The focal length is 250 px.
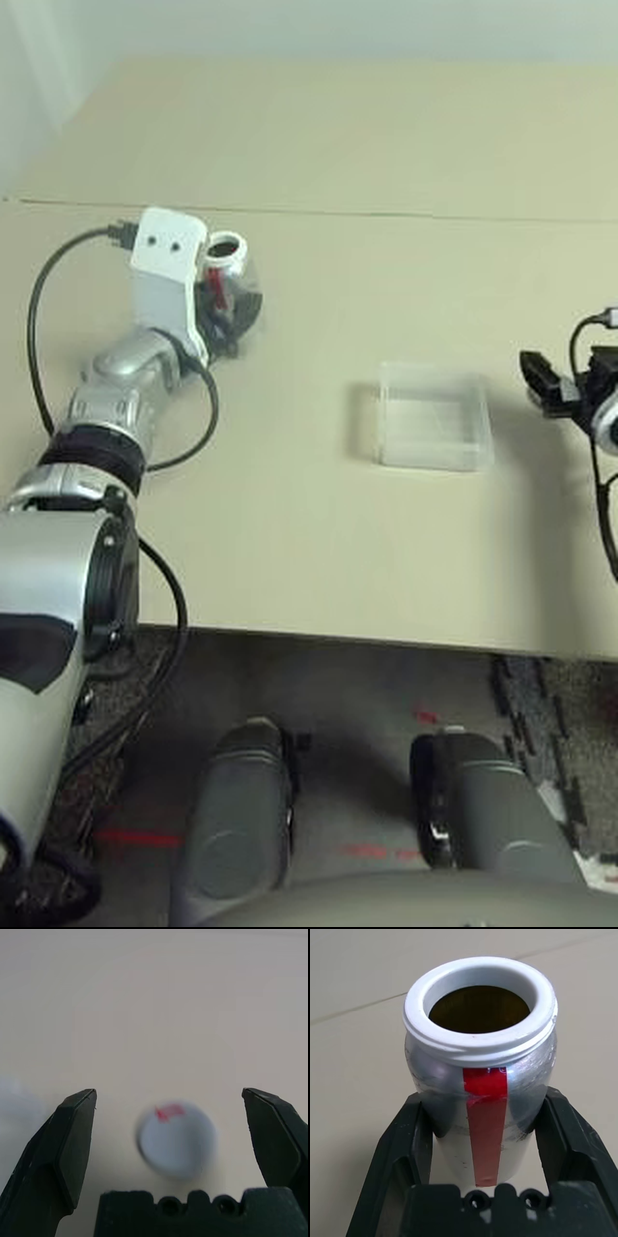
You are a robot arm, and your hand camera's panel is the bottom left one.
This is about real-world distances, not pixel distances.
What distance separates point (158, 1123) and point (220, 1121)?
41 mm

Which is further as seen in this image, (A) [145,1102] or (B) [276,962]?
(B) [276,962]

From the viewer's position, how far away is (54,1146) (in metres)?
0.085

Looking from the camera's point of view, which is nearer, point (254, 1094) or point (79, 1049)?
point (254, 1094)

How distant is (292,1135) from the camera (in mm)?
83

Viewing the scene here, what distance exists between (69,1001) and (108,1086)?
0.409 feet

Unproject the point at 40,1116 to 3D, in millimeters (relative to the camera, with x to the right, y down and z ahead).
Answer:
(-82, 24, 180)

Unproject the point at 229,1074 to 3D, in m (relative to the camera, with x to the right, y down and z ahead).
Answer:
(0.058, -0.007, 0.196)

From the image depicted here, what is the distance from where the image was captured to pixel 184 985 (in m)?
0.272

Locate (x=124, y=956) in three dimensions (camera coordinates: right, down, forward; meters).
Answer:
(-0.037, -0.158, 0.315)

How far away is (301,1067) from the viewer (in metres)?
0.197

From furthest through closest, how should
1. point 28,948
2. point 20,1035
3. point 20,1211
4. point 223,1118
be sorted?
point 28,948
point 20,1035
point 223,1118
point 20,1211

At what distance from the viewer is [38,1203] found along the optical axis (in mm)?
76

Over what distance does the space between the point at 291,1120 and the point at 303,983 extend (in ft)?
0.777

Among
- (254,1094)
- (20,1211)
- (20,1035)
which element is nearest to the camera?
(20,1211)

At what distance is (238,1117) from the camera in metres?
0.174

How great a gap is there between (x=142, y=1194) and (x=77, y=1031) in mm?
200

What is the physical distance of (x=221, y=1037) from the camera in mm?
221

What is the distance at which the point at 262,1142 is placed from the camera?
10.3cm

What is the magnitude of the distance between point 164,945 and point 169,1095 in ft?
0.768

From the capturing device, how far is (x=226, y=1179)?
5.83 inches

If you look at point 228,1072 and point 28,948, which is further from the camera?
point 28,948

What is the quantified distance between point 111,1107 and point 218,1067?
8.9 centimetres
